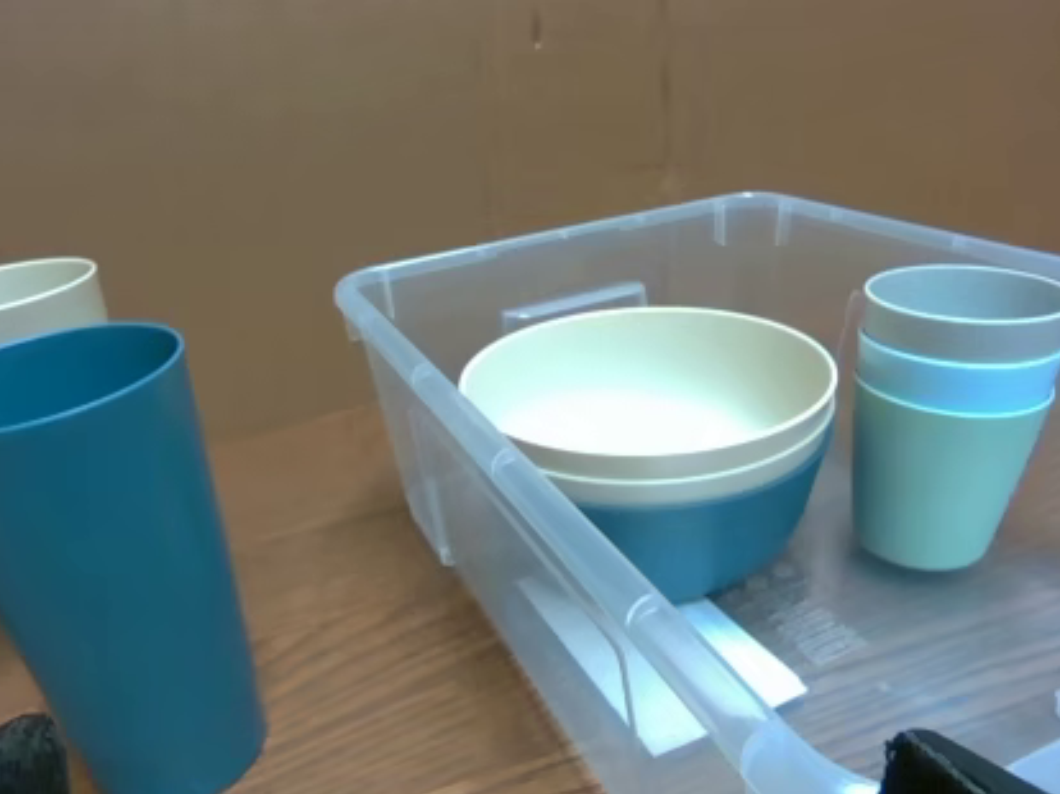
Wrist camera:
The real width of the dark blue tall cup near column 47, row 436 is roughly 7.6 cm.
